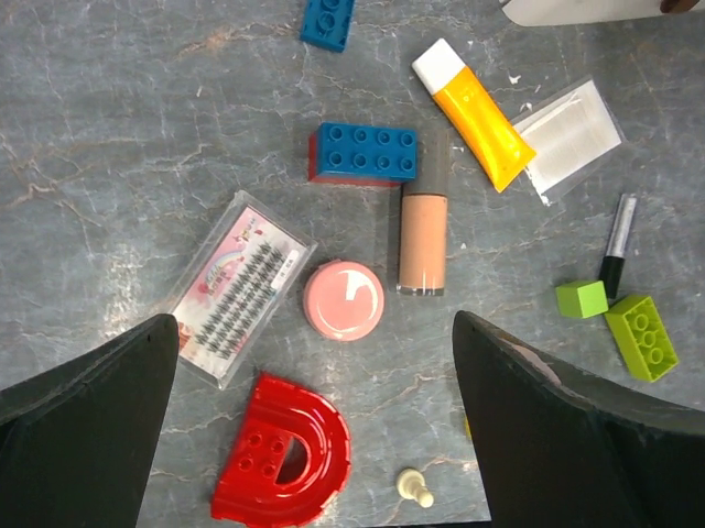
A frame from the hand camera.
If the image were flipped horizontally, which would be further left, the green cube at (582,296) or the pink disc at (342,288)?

the green cube

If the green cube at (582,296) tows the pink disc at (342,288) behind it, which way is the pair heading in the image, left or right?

right

